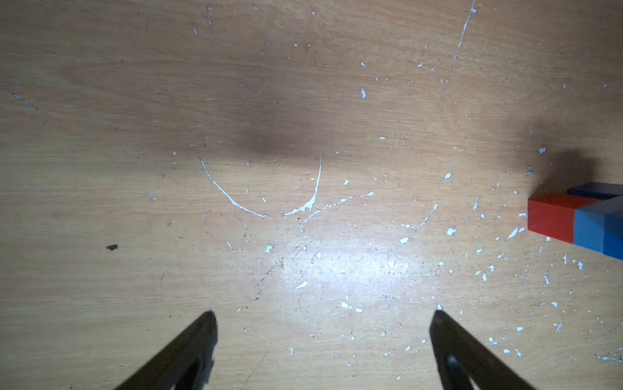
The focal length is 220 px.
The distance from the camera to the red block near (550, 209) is 8 inches.
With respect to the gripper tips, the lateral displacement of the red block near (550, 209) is 9 inches right.
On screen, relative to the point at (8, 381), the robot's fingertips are higher.
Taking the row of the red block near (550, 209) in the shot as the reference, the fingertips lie below it.
